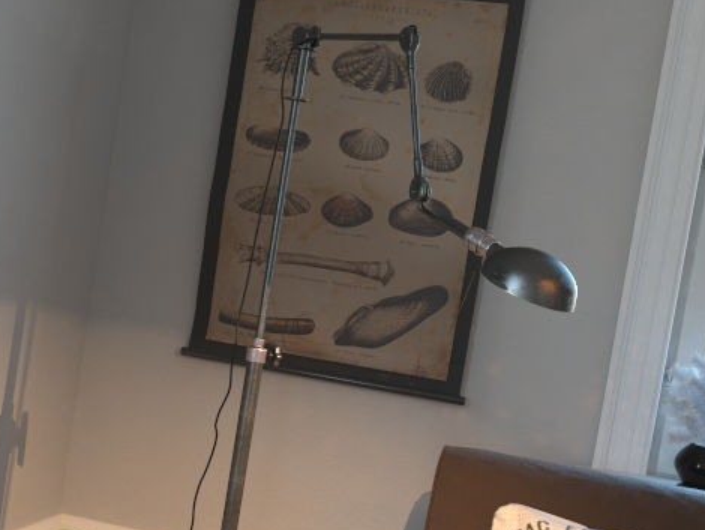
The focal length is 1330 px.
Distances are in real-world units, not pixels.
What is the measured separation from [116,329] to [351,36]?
5.16ft

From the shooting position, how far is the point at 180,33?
3734 millimetres

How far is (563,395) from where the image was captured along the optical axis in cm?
351

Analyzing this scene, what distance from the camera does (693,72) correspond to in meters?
3.46

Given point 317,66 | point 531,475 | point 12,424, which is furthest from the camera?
point 317,66

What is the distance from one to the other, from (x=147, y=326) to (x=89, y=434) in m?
0.36

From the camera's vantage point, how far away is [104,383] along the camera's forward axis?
3.75 metres

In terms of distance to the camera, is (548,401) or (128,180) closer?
(548,401)

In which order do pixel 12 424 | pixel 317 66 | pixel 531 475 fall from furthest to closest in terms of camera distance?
pixel 317 66 → pixel 12 424 → pixel 531 475

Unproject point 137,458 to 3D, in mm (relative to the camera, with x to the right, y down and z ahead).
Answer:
(-610, 550, 3722)

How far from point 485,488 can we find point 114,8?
5.46ft

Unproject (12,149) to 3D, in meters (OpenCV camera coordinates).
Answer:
(-0.81, -0.28, 3.13)

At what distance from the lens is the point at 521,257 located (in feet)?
6.71

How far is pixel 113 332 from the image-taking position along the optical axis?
3.75 meters

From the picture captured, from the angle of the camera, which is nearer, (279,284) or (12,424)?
(12,424)

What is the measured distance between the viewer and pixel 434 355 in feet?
11.6

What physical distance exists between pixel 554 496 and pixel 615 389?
614mm

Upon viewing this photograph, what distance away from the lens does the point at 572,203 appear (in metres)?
3.52

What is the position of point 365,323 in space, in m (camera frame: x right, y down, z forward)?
(0.03, 0.16, 3.58)

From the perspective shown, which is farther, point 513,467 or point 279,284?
point 279,284

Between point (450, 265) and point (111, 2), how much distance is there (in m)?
1.15

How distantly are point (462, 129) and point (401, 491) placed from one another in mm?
971

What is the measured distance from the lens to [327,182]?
360 centimetres
